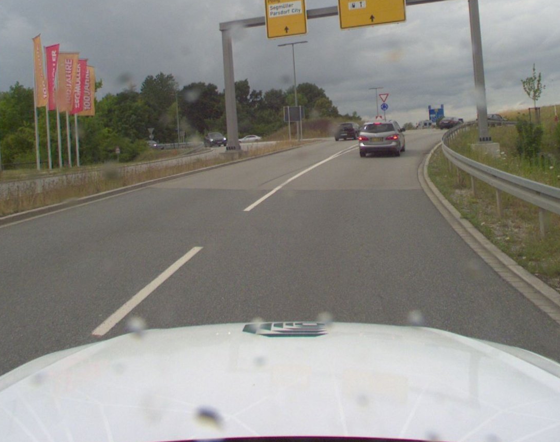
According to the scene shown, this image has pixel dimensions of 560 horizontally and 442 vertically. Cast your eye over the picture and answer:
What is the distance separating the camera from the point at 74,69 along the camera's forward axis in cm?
3256

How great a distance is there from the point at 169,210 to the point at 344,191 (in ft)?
14.3

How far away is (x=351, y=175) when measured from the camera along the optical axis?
15192 millimetres

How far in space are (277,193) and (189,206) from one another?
2517 millimetres

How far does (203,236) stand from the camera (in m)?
7.62

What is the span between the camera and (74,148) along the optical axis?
41834mm

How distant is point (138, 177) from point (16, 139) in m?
45.6

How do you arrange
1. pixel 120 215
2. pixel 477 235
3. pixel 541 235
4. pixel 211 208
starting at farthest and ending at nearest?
pixel 211 208, pixel 120 215, pixel 477 235, pixel 541 235

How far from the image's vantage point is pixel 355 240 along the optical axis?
281 inches

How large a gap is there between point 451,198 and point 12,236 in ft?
26.3

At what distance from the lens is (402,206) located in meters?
9.81

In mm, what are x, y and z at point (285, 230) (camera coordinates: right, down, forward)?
(72, 118, 7915)

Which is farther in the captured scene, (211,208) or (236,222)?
(211,208)

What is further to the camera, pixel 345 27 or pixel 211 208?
pixel 345 27

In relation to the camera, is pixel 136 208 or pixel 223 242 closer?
pixel 223 242

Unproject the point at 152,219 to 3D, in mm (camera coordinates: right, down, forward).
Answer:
(-2269, -56, 8988)

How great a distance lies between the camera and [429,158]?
746 inches

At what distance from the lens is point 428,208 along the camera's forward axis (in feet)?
31.3

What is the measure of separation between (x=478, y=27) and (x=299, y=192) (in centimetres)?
1372

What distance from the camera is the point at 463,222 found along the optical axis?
8.15 meters

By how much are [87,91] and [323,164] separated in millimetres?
25162

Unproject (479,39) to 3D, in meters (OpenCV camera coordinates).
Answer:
(8.53, -7.64, 20.56)

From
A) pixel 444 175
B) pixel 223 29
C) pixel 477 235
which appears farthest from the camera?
pixel 223 29
